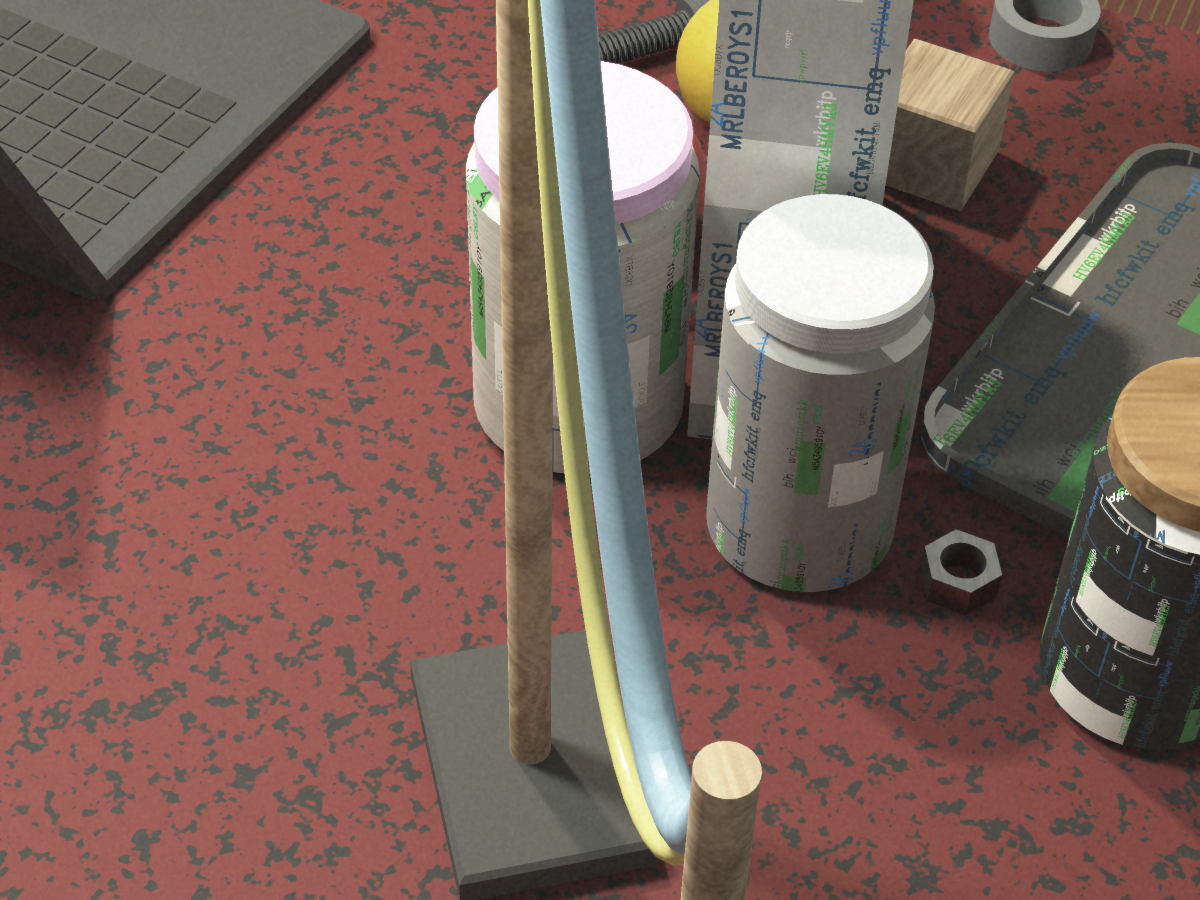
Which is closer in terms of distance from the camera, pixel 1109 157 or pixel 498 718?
pixel 498 718

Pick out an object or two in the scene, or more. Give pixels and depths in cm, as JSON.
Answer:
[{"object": "nut", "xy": [965, 557], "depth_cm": 81.5}, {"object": "block", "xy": [946, 123], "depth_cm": 92.0}]

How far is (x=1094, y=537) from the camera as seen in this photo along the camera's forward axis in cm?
71.2

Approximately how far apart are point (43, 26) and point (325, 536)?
324 millimetres

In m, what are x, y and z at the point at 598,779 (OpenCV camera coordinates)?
(-0.001, 0.110, 0.736)

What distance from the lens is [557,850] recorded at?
717 millimetres

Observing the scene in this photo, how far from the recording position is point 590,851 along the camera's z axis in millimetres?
717

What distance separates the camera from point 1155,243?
36.81 inches

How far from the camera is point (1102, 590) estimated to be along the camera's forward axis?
2.358ft

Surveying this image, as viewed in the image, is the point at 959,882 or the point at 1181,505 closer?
the point at 1181,505

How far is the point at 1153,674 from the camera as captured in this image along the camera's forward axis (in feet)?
2.391

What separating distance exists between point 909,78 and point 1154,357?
158mm

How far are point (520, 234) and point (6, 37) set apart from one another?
517 mm

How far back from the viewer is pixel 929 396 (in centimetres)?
87.7

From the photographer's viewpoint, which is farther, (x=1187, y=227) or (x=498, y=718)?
(x=1187, y=227)

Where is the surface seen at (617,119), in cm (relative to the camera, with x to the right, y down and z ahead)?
(0.6, -11.4, 76.7)

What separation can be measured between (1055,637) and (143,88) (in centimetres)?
47.3

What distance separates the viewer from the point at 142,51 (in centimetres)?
99.4
